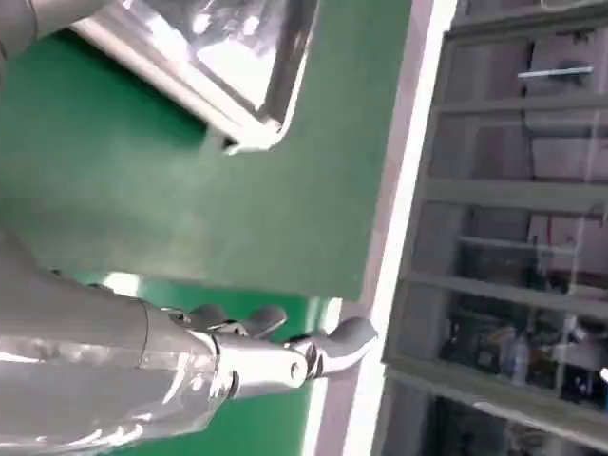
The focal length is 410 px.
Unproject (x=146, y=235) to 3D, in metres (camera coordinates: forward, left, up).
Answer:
(0.320, 0.126, -0.006)

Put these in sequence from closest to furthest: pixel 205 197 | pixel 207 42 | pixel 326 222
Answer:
pixel 207 42
pixel 205 197
pixel 326 222

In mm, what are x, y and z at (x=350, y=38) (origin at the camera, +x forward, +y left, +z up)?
(558, -61, 255)

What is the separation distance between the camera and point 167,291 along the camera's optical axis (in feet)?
1.129

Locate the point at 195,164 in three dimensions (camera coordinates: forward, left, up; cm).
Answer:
(35.5, 9.6, 5.6)

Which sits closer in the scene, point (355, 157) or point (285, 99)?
point (285, 99)

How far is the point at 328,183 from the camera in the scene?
562 millimetres

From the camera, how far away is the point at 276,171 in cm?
45.8

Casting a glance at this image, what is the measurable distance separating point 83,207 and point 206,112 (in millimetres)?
109

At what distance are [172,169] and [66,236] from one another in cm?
10.3

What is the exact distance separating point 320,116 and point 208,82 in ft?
0.941

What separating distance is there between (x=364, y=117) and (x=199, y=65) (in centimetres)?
42.0

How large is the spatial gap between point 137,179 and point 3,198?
3.76 inches

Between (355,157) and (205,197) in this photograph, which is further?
(355,157)

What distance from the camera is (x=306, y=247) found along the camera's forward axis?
21.08 inches

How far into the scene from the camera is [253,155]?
16.59 inches

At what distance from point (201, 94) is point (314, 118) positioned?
0.278 metres

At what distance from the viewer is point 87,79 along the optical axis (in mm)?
263

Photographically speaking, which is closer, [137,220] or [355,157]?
[137,220]

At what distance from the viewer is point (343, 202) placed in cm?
60.7

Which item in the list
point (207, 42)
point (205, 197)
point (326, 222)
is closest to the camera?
point (207, 42)

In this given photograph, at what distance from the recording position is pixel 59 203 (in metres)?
0.256

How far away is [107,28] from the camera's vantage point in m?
0.201
